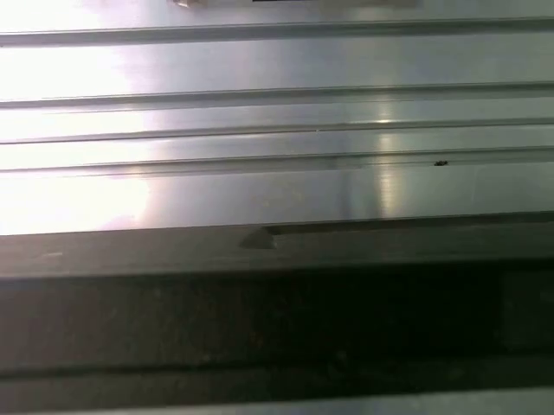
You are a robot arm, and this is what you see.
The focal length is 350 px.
How far away from the viewer does point (534, 60) sit? Tell me briefly.
Close to 21.1 centimeters.
Could you tell me how far apart the slatted table at (278, 172) and point (274, 105) really are? Tell me briefly.
I get 4.1 centimeters.
Guess how far point (274, 105) is from the lens. Tell me briefly.
About 20.9 centimeters from the camera.
For this image, determine the depth of the slatted table at (278, 172). Tell me briefly.
Roughly 21.5 centimeters.
Need depth of point (529, 18) from the camera. Tell me briefly.
Approximately 20.8 centimeters.
What distance is point (86, 216) from the camera at? Tell me briefly.
That's 21.1 centimeters.
